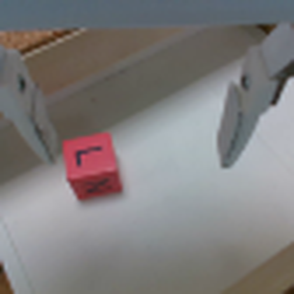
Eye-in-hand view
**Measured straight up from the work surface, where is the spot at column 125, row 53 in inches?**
2.9 in

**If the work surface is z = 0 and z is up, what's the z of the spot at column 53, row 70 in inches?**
3.4 in

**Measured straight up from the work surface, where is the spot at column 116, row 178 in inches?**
0.8 in

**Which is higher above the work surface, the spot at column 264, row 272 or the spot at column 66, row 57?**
The spot at column 66, row 57

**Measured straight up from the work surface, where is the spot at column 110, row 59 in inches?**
2.9 in

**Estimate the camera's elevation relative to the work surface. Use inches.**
10.2 in

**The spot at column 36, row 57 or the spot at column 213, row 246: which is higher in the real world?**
The spot at column 36, row 57

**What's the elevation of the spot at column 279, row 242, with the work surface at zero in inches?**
0.0 in

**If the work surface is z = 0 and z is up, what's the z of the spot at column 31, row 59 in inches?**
4.0 in

